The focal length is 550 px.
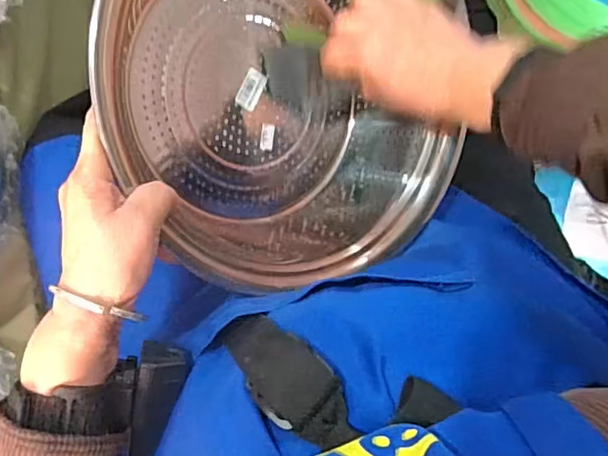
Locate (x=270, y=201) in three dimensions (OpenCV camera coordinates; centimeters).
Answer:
(-3.3, -2.2, 49.0)

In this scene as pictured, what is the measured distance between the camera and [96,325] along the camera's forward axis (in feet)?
0.95

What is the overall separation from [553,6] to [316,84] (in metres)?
0.44

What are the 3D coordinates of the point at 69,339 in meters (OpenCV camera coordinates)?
(-0.132, 0.063, 0.289)

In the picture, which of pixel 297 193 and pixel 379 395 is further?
pixel 297 193

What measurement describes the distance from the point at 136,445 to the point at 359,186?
0.30m

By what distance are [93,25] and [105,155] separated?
73mm

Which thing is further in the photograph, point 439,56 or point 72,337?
point 439,56

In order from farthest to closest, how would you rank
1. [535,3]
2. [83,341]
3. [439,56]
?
1. [535,3]
2. [439,56]
3. [83,341]

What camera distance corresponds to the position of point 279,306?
0.34 metres

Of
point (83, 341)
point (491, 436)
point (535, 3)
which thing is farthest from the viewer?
point (535, 3)

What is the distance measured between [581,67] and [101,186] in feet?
0.91

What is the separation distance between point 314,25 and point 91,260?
31.0 cm

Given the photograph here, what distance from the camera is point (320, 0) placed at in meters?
0.49

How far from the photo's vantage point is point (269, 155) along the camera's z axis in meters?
0.49

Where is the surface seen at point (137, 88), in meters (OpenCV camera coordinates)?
(-0.131, -0.107, 0.415)

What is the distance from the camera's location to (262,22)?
0.47m

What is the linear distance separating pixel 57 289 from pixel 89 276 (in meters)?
0.02

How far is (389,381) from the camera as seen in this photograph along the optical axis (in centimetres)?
26.0

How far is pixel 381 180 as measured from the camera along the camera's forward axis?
20.53 inches

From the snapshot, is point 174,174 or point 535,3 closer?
point 174,174

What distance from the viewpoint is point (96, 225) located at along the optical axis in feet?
0.96

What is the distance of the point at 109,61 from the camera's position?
0.32 meters
